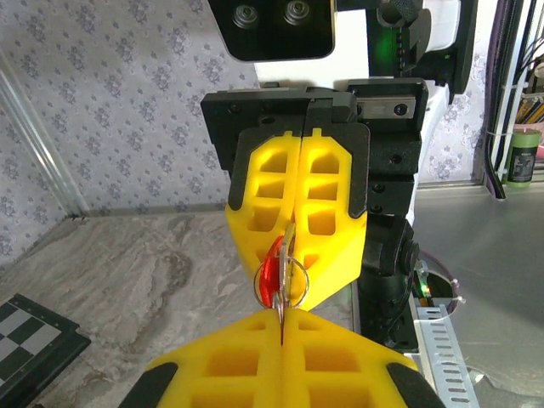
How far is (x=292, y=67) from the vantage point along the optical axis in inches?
5.99

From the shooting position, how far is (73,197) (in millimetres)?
894

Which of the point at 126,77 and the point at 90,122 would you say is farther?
the point at 90,122

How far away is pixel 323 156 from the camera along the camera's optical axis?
127 mm

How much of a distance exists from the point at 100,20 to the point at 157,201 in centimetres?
42.5

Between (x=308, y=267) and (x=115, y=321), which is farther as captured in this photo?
(x=115, y=321)

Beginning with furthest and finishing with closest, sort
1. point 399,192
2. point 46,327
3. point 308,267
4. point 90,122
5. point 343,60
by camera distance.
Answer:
point 90,122, point 46,327, point 399,192, point 343,60, point 308,267

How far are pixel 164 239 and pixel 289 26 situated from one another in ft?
2.158

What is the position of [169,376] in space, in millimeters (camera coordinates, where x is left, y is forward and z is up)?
(19, 60, -31)

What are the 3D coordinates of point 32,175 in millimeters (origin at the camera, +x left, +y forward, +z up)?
(595, 806, 71)

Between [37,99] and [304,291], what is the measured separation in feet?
2.953

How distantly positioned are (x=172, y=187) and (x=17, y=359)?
47.9 cm

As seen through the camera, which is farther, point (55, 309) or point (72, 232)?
point (72, 232)

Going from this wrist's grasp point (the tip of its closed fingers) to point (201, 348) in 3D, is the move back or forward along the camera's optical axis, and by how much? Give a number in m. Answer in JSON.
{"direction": "back", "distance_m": 0.023}

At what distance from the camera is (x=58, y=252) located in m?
0.731

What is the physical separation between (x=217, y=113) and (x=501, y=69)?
62.4 cm

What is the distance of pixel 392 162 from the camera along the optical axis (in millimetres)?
162

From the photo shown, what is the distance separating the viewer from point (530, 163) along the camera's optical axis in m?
0.642

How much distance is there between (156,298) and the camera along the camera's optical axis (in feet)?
1.863

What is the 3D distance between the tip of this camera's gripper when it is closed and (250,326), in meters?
0.016

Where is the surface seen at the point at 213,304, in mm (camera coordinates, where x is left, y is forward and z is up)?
(101, 537, -161)

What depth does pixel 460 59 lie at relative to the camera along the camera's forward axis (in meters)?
0.422

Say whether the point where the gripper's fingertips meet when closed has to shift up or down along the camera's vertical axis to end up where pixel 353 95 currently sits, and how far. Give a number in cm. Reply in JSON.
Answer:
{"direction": "up", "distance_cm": 8.1}

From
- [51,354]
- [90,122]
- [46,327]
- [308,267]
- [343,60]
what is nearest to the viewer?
[308,267]

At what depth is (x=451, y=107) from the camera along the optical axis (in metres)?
0.647

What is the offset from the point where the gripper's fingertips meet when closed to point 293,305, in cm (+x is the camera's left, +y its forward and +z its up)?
(-0.4, 1.4, 0.3)

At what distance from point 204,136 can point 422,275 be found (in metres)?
0.532
